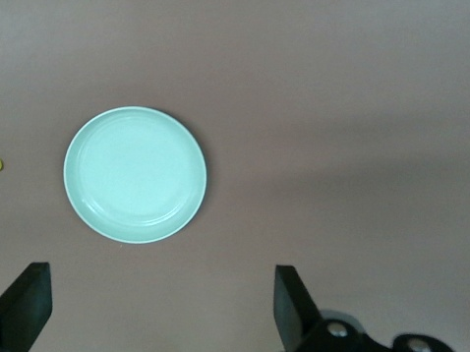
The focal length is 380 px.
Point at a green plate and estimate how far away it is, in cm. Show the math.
Location: (135, 174)
Edge pixels: (63, 175), (206, 175)
Span in the image = 206 − 63 = 143 px
Physical span ≈ 20.1 cm
Depth = focal length × physical span ÷ span in the image = 380 × 20.1 ÷ 143 = 53.4 cm
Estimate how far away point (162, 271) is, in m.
0.586
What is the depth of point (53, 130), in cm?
54.3
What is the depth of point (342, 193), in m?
0.556
